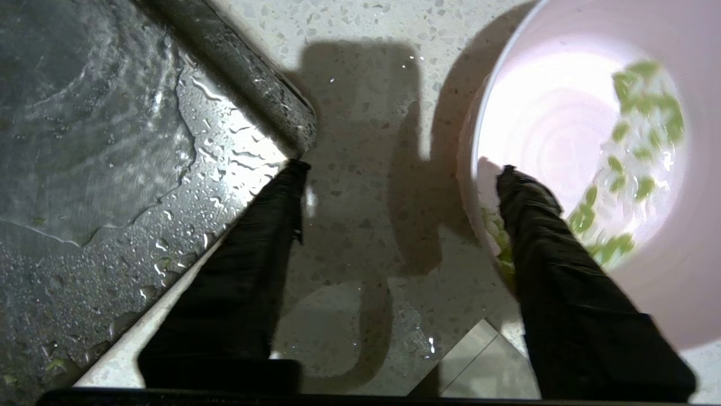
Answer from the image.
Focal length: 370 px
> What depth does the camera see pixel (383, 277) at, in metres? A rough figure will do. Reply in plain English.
From where the picture was taken, pixel (383, 277) is about 0.18 m away.
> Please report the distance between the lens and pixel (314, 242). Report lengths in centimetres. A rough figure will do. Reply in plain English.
The z-distance from the camera to pixel (314, 242) is 17 cm.
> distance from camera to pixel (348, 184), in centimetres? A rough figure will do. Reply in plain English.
Seen from the camera, pixel (348, 184) lies at a depth of 17 cm.
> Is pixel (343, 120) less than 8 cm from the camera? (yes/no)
no
